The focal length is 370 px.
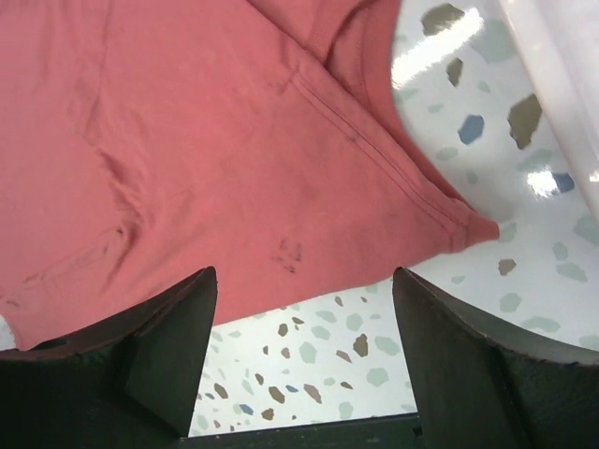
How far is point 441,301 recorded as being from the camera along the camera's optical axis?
0.336 ft

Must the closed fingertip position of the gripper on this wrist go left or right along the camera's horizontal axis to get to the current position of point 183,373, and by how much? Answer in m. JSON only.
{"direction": "left", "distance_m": 0.035}

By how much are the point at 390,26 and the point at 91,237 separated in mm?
348

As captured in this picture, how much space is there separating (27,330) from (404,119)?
0.596m

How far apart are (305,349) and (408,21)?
242mm

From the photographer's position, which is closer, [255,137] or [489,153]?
[489,153]

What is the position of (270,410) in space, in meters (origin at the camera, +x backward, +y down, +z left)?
(-0.348, 0.171, 0.035)

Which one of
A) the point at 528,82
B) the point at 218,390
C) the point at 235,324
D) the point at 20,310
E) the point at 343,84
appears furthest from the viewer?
the point at 20,310

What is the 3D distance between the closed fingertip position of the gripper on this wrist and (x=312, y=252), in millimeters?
118

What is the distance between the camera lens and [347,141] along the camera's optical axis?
0.229 meters

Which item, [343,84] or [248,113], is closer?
[343,84]

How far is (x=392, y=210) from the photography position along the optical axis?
0.757ft

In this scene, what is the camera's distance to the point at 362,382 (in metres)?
0.287

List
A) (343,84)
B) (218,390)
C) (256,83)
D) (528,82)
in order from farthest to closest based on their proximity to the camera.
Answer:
(218,390), (256,83), (343,84), (528,82)

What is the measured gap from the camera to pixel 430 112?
0.203m

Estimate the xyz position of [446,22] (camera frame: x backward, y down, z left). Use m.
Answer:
(-0.185, -0.106, -0.071)

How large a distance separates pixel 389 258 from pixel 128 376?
0.627ft

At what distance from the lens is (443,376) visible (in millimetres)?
93

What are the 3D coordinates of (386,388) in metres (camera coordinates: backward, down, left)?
(-0.279, 0.121, -0.060)

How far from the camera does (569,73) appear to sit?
0.170 meters

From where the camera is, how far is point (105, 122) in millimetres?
316

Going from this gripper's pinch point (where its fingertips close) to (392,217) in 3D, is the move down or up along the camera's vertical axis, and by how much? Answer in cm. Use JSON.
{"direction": "up", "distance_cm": 2.6}

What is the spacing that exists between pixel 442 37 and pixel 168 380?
19.8 cm

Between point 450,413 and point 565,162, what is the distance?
0.510 ft

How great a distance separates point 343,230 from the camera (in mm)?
251

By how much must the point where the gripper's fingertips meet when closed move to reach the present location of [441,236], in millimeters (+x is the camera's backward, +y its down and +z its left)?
(-73, -14, -83)

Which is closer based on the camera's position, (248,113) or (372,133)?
(372,133)
